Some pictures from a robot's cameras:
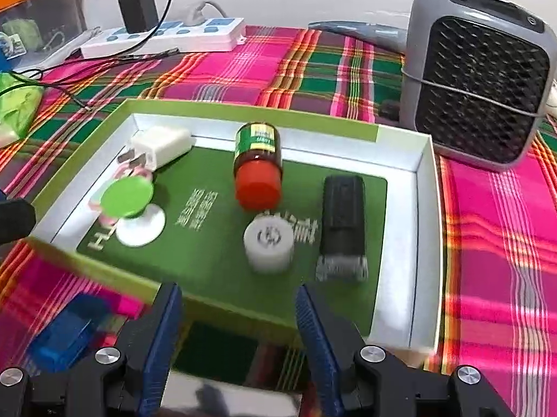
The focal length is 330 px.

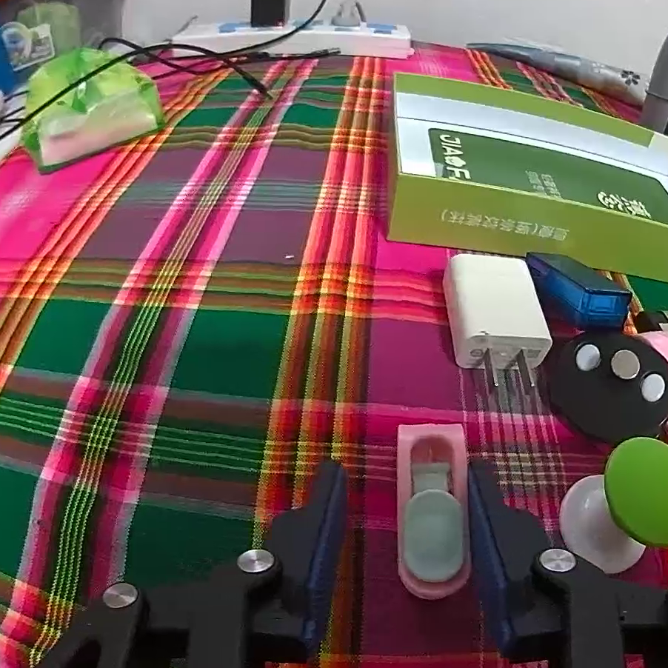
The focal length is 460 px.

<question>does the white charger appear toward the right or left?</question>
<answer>right</answer>
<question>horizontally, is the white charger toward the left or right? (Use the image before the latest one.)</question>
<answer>left</answer>
